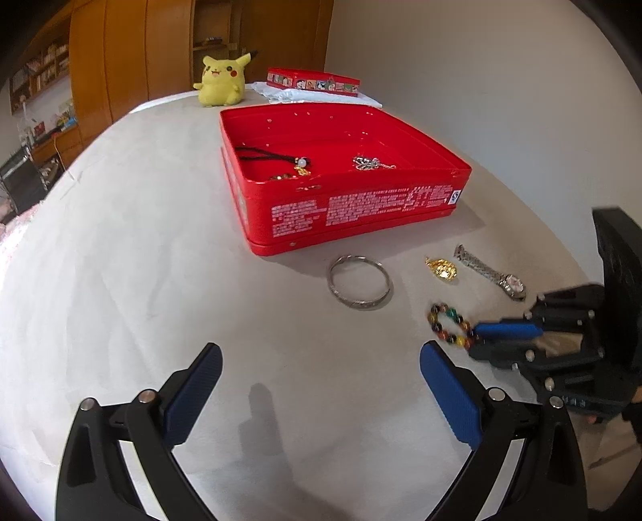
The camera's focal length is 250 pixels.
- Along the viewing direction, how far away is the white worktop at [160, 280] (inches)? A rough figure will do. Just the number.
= 6
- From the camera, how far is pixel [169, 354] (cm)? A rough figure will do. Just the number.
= 13
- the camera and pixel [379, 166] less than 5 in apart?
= No.
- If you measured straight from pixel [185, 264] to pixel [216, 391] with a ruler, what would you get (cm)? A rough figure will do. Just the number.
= 10
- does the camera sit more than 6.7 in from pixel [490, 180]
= Yes.
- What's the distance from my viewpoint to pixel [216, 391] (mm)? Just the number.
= 122
